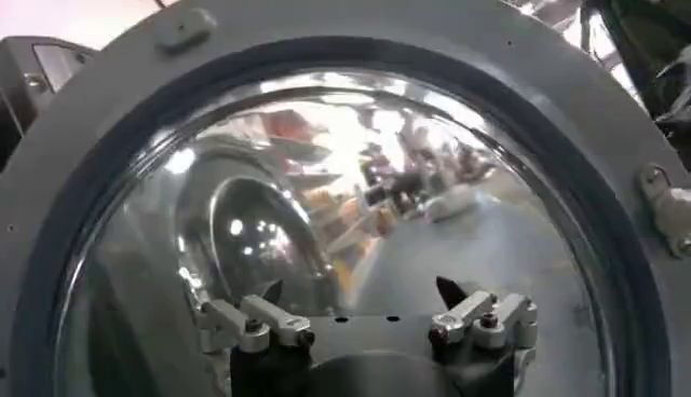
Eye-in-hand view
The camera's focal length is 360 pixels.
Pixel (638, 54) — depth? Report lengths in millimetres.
1025 mm.
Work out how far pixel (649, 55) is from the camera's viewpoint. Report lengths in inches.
40.2 in.
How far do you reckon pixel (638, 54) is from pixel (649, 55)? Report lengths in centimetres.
2.8 cm.
